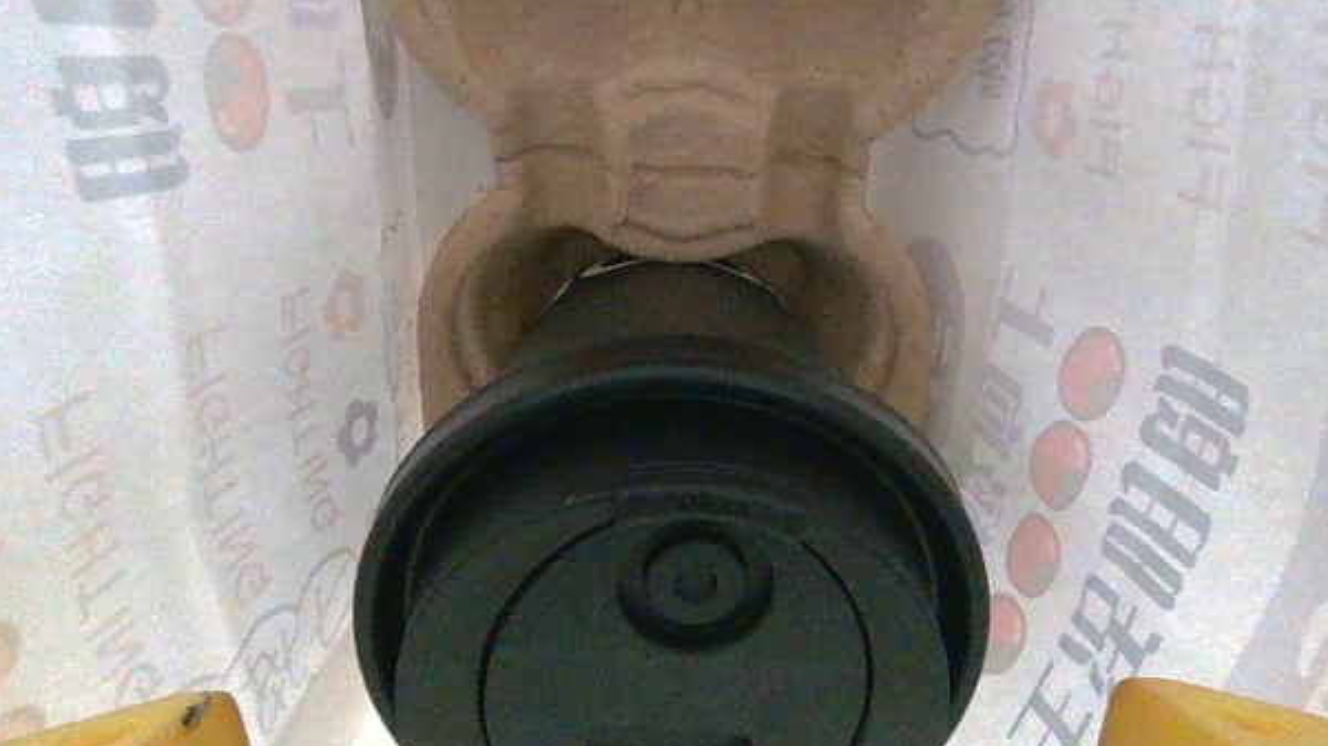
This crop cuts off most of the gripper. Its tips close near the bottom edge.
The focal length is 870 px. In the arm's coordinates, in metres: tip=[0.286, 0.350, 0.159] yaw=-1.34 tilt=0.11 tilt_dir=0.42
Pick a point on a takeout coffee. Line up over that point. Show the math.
Takeout coffee: at (676, 636)
Where the gripper would land: (677, 679)
Error right in the image ≈ 0.000 m
Error up in the image ≈ 0.005 m
Image right, in the arm's axes = (cos(yaw), sin(yaw)) = (cos(-1.34), sin(-1.34)) = (0.229, -0.973)
Image up, in the arm's axes = (-sin(yaw), cos(yaw)) = (0.973, 0.229)
Move = error right * image right + error up * image up = 0.000 * (0.229, -0.973) + 0.005 * (0.973, 0.229) = (0.005, 0.001) m
Goal = tip + move = (0.286, 0.350) + (0.005, 0.001) = (0.291, 0.351) m
Length of the move = sqrt(0.005^2 + 0.001^2) = 0.005 m
Lined up to begin with (within 0.02 m)? 0.005 < 0.02, so yes
